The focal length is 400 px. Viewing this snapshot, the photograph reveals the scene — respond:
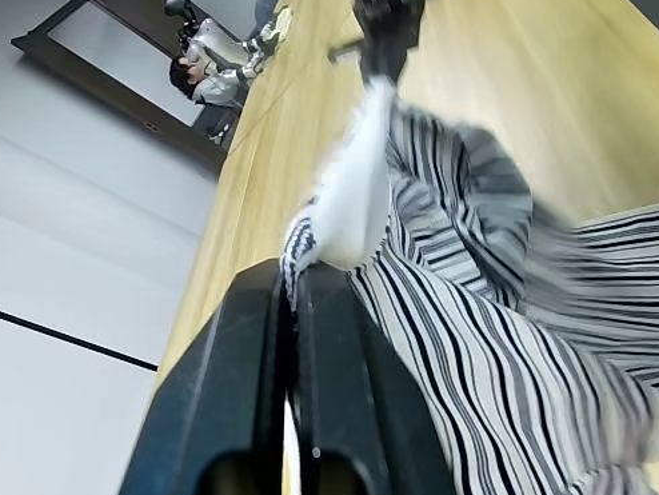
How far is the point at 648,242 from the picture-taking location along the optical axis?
13.35 inches

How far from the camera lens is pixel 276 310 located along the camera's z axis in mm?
71

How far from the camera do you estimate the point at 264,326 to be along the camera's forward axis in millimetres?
67

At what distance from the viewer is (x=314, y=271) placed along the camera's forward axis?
3.20 inches

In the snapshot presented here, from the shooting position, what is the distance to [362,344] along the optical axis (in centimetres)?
6.5

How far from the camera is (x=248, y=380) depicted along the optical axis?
0.059 meters
